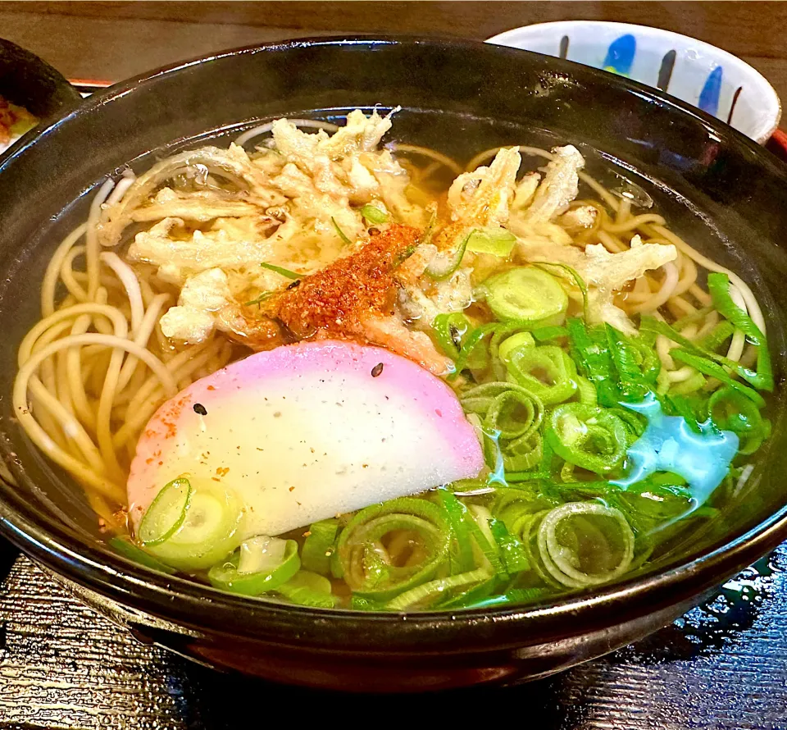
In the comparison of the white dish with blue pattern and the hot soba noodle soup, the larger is the hot soba noodle soup.
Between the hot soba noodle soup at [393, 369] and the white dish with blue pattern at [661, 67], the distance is 0.161 m.
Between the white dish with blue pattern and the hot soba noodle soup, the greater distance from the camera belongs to the white dish with blue pattern.
